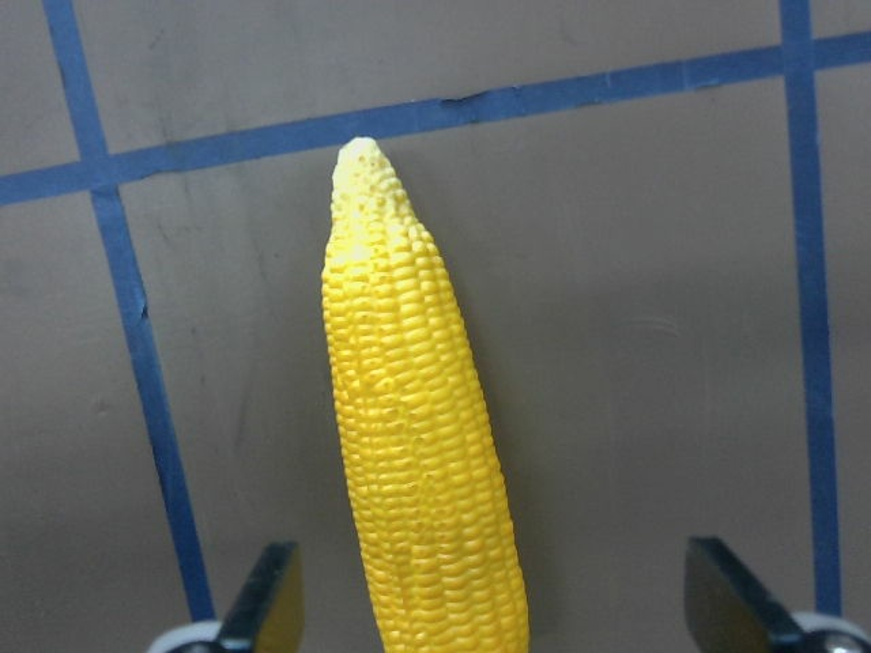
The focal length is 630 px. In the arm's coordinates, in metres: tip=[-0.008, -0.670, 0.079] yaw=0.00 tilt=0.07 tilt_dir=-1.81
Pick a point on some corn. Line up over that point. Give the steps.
Corn: at (418, 455)
Spot straight below the gripper: (481, 499)
Error right in the picture: about -0.019 m
Error up in the picture: about 0.016 m
Picture right, in the arm's axes = (cos(yaw), sin(yaw)) = (cos(0.00), sin(0.00)) = (1.000, 0.000)
Picture up, in the arm's axes = (-sin(yaw), cos(yaw)) = (0.000, 1.000)
Move = error right * picture right + error up * picture up = -0.019 * (1.000, 0.000) + 0.016 * (0.000, 1.000) = (-0.019, 0.016) m
Target = tip + move = (-0.008, -0.670) + (-0.019, 0.016) = (-0.027, -0.654) m
Length of the move = sqrt((-0.019)^2 + 0.016^2) = 0.025 m
Lined up already (within 0.02 m)? 0.025 >= 0.02, so no
